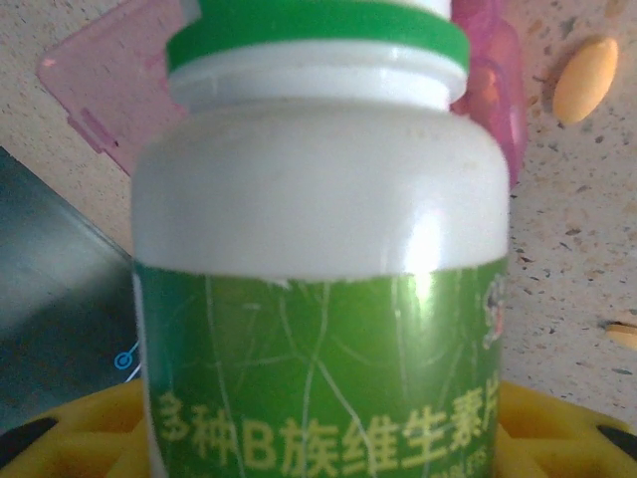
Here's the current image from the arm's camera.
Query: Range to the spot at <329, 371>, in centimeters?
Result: Roughly 4.2cm.
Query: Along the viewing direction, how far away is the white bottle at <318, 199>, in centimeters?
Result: Roughly 4.0cm.
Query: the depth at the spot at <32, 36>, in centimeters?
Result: Roughly 16.4cm.
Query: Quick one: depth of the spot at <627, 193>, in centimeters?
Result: Roughly 8.5cm.
